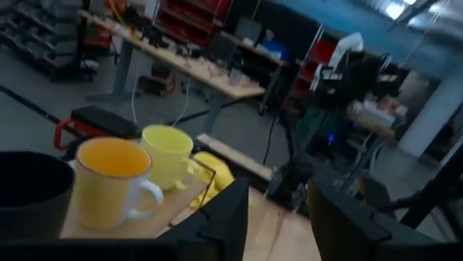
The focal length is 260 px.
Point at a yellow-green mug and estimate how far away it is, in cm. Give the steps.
Pixel: (166, 141)
Edges: (163, 125), (176, 186)
Span in the image = √((176 - 163)² + (186 - 125)²) = 62 px
True span ≈ 11.0 cm
Depth = focal length × true span / span in the image = 260 × 11.0 / 62 = 46.1 cm
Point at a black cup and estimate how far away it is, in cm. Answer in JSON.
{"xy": [36, 175], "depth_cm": 23.2}
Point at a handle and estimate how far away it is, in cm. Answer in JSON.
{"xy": [136, 214], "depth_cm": 34.5}
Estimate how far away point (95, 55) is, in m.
3.304
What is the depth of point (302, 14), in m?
3.919
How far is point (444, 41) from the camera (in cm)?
395.1
